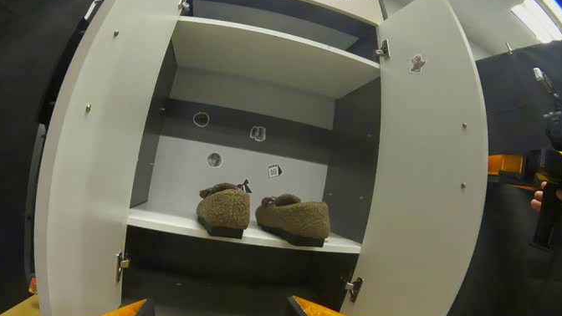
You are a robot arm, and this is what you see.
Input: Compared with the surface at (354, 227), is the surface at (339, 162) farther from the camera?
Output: yes
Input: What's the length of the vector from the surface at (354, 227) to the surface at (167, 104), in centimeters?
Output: 62.6 centimeters
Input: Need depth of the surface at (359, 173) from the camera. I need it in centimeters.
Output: 66.1 centimeters
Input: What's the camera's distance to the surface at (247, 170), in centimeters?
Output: 74.4 centimeters
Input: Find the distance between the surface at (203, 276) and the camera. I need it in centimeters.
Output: 65.5 centimeters
